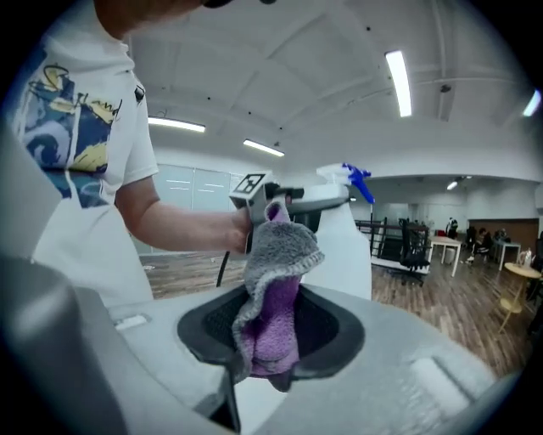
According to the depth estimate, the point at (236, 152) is 3.78 meters from the camera.
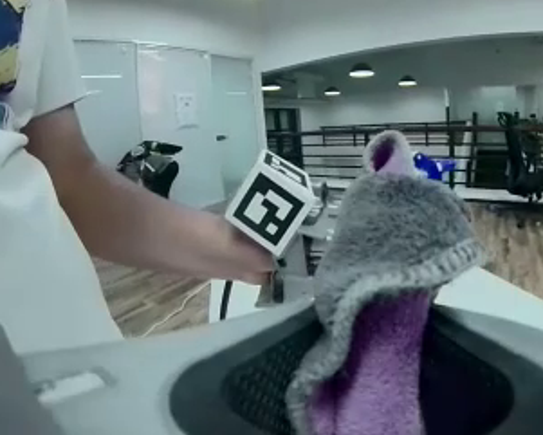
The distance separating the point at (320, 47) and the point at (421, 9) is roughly 1.61 meters.
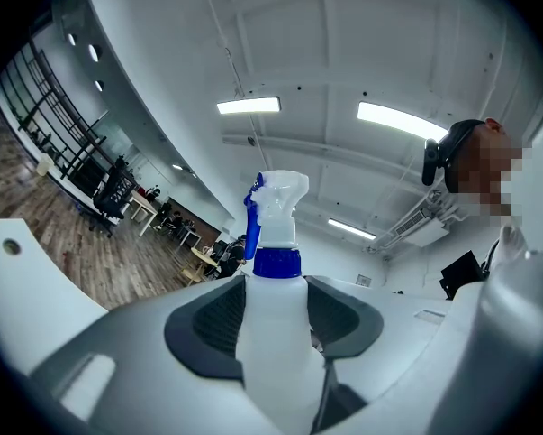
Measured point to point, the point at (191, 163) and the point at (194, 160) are 0.12 meters apart.
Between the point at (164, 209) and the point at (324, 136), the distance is 6.76 meters.
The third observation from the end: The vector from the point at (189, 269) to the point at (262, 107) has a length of 3.91 meters.
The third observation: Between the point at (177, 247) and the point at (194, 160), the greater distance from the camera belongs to the point at (177, 247).
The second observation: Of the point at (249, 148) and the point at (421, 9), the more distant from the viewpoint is the point at (249, 148).
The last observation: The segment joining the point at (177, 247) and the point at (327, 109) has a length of 5.53 meters.
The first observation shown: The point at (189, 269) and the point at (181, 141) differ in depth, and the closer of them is the point at (189, 269).
